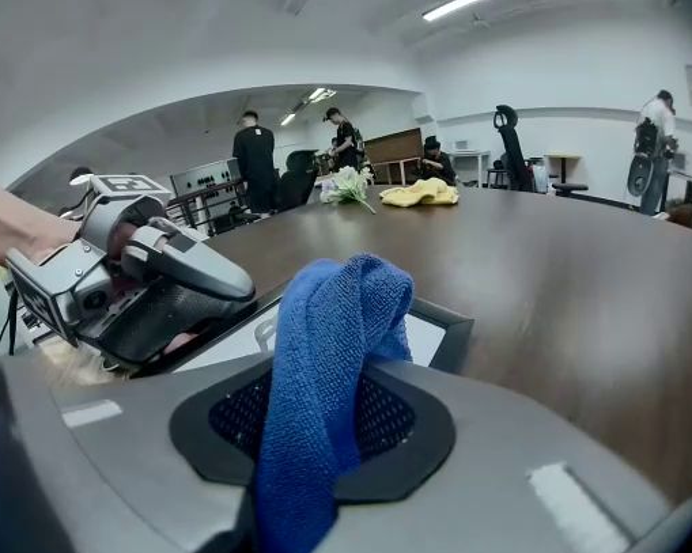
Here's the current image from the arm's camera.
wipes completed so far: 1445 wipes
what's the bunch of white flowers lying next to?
the white flowers are next to a yellow cloth on the table.
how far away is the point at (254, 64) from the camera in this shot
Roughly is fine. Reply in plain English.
From the viewpoint of this photo, the point at (254, 64) is 1667mm away.
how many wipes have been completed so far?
1445 wipes
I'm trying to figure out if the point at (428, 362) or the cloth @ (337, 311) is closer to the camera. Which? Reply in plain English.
Of the point at (428, 362) and the cloth @ (337, 311), the camera is closer to the cloth @ (337, 311).
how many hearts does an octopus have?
three hearts
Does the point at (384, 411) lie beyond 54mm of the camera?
yep
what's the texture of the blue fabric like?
fuzzy and nubby, like terry
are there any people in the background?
yes, there are a few people in the room behind the table.
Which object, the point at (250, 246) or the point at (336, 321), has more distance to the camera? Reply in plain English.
Of the point at (250, 246) and the point at (336, 321), the more remote from the camera is the point at (250, 246).
